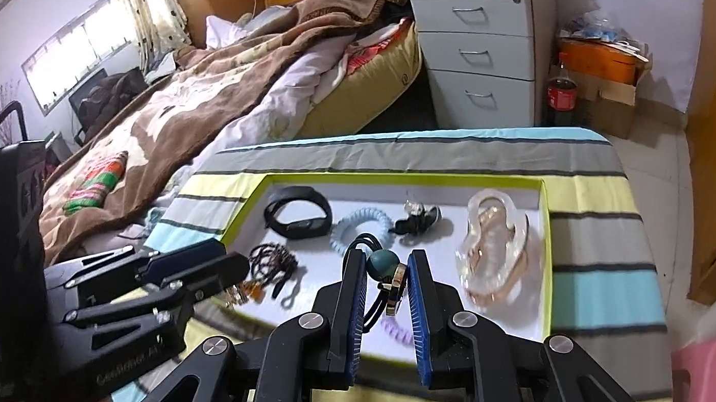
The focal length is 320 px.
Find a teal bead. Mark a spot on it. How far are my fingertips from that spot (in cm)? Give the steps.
Where the fingertips would meet: at (386, 268), depth ≈ 12.9 cm
Teal bead: at (384, 261), depth ≈ 11.7 cm
Forward = object depth - fingertip depth = 11.7 - 12.9 = -1.2 cm
Right of the fingertips ≈ -0.1 cm
Down from the fingertips ≈ -0.6 cm
Distance = √(forward² + right² + down²) = √((-1.2)² + (-0.1)² + (-0.6)²) = 1.3 cm
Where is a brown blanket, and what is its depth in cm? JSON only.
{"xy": [174, 118], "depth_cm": 77.7}
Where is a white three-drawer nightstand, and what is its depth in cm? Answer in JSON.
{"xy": [486, 26], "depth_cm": 79.5}
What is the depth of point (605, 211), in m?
0.22
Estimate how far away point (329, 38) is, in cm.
89.0
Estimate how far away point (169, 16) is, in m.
1.92
